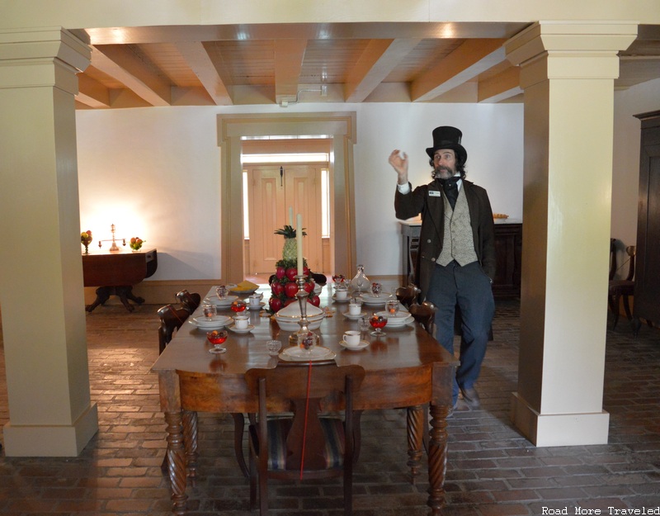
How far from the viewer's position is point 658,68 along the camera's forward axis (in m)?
5.90

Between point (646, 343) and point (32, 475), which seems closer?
point (32, 475)

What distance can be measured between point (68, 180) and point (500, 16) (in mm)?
2592

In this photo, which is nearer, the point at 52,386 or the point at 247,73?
the point at 52,386

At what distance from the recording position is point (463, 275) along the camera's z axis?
12.3 ft

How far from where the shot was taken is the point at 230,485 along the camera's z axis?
296 cm

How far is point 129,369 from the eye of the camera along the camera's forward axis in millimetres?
5004

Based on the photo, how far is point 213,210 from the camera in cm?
775

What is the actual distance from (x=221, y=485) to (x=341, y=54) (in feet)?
14.2

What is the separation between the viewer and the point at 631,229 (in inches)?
263

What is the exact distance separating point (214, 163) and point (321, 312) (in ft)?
16.6

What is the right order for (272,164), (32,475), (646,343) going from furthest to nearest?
1. (272,164)
2. (646,343)
3. (32,475)

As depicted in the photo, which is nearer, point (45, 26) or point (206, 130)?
point (45, 26)

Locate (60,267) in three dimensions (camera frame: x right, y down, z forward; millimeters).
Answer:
(-1501, 55, 3262)

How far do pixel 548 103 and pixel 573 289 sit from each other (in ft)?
3.45

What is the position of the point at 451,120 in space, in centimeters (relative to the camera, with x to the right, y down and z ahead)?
(160, -181, 769)

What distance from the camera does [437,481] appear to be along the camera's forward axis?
2.56 m

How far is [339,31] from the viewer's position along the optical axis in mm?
3307

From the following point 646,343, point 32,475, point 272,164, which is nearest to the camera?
point 32,475

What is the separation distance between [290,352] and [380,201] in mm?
5444

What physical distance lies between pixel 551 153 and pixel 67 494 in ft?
10.1

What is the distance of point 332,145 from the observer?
786 centimetres

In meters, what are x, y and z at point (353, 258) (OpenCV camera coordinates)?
(0.31, 0.01, 7.66)
